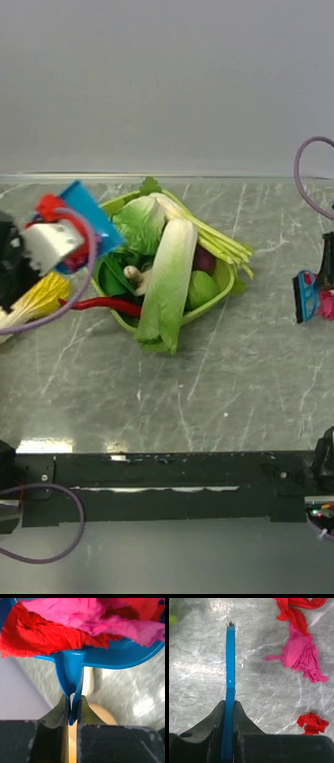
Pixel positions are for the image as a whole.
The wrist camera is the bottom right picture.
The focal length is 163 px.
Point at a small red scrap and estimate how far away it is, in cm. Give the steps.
Pixel: (312, 723)
Edges: (298, 717), (323, 732)
Apparent span = sqrt((323 - 298)^2 + (732 - 717)^2) = 29 px
Physical span ≈ 4.8 cm
Depth = focal length * physical span / apparent span = 163 * 4.8 / 29 = 27.0 cm
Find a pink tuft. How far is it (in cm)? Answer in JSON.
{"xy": [303, 656], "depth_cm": 24.6}
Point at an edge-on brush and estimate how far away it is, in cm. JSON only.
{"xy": [230, 664], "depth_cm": 14.5}
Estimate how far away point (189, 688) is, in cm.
32.5
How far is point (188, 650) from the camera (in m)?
0.296
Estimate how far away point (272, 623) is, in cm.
25.0
